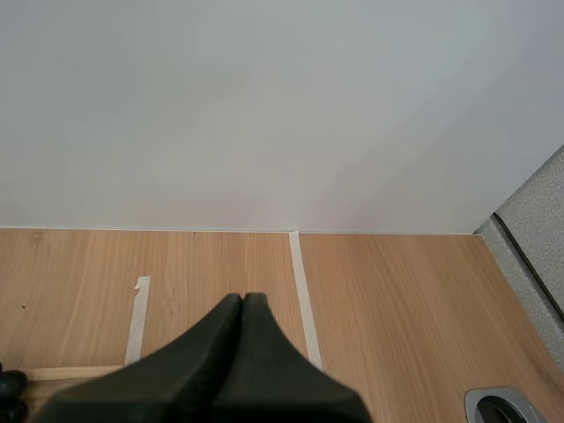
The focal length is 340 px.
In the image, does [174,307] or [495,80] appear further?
[174,307]

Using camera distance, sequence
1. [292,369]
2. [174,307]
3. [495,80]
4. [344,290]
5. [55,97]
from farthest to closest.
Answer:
1. [344,290]
2. [174,307]
3. [495,80]
4. [55,97]
5. [292,369]

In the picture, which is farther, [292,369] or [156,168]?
[156,168]

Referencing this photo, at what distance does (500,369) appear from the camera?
0.354 m

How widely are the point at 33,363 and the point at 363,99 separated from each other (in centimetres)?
35.3

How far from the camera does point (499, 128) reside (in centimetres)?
32.8

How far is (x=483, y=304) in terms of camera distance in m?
0.404

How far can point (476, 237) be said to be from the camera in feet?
1.553

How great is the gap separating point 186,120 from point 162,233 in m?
0.157

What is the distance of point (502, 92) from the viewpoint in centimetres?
29.5

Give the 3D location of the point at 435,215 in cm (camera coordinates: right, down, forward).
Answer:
(19.2, 0.1, 43.1)

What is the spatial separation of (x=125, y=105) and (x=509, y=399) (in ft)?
1.459

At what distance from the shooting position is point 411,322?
37.1 centimetres

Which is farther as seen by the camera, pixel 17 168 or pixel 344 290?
pixel 344 290

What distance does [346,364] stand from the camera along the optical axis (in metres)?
0.330

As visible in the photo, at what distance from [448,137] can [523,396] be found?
272 millimetres

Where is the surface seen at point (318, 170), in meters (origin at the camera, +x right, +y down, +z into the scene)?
(0.034, -0.044, 0.343)

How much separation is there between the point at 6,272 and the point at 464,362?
0.468 m

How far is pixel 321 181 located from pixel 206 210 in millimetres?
127

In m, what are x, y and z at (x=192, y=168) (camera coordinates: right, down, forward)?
(-0.087, -0.044, 0.322)

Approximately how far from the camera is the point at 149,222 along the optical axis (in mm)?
378

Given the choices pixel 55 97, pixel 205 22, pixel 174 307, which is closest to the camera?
pixel 205 22

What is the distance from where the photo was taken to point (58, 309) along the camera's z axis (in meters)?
0.314
